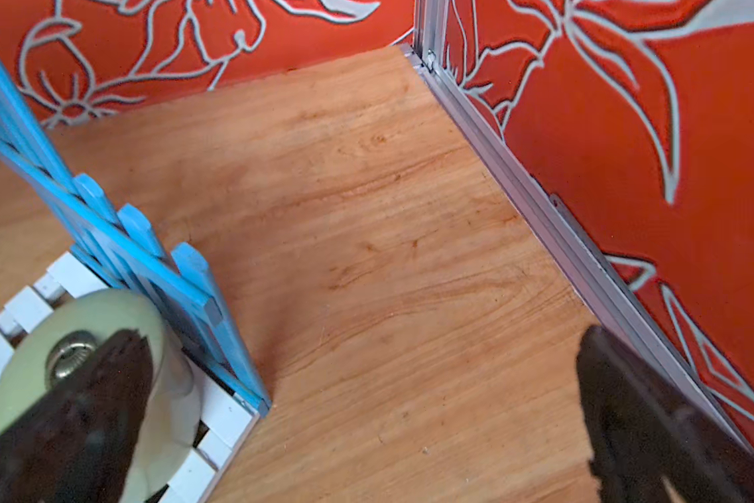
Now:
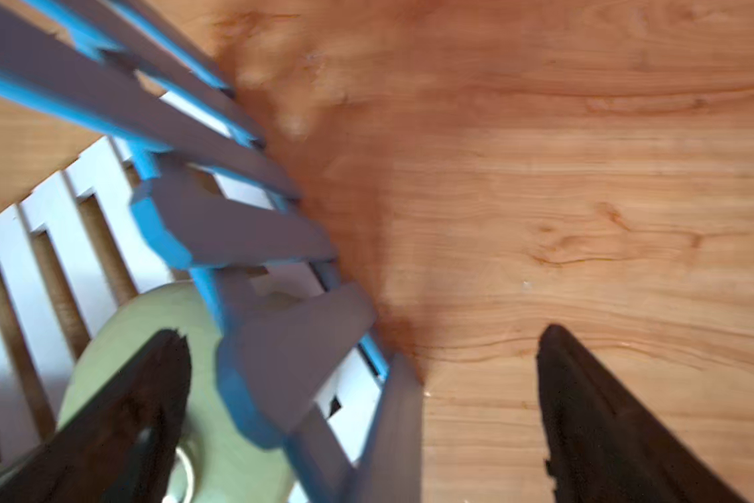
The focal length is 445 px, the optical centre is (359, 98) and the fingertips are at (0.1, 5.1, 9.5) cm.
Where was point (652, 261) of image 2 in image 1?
[394, 263]
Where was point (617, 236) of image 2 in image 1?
[373, 257]
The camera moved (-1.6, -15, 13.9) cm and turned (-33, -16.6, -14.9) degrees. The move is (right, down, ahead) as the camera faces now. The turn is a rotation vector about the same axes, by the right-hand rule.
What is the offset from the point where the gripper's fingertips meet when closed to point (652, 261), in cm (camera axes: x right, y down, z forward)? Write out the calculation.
In image 1: (394, 263)
Lens distortion: small
With the camera's turn undone = (394, 263) rotated by (33, 16.6, 14.9) degrees = (517, 22)
Parallax in y = 22 − 261 = -239 px
Pixels from centre = 22 − 98 = -76 px
Depth = (focal length × move down − pixels from centre × move ahead) / parallax = (445 × (-15) − (-76) × 13.9) / (-239) = (-6675 − (-1056.4)) / (-239) = -5618.6 / (-239) = 23.5 cm
Right of the camera ≈ 15.5 cm
Down from the camera ≈ 8.0 cm
From the fingertips = (right, down, depth) − fingertips = (15.5, 8.0, 23.5) − (0.1, 5.1, 9.5) = (15.4, 2.9, 14.0) cm
Between the fingers? no
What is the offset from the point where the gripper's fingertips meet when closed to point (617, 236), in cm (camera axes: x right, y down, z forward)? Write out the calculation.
In image 1: (373, 257)
Lens distortion: small
With the camera's turn undone = (373, 257) rotated by (33, 16.6, 14.9) degrees = (498, 11)
Parallax in y = 11 − 236 = -225 px
Pixels from centre = 11 − 98 = -87 px
Depth = (focal length × move down − pixels from centre × move ahead) / parallax = (445 × (-15) − (-87) × 13.9) / (-225) = (-6675 − (-1209.3)) / (-225) = -5465.7 / (-225) = 24.3 cm
Right of the camera ≈ 14.1 cm
Down from the camera ≈ 7.0 cm
From the fingertips = (right, down, depth) − fingertips = (14.1, 7.0, 24.3) − (0.1, 5.1, 9.5) = (14.0, 1.9, 14.8) cm
Between the fingers? no
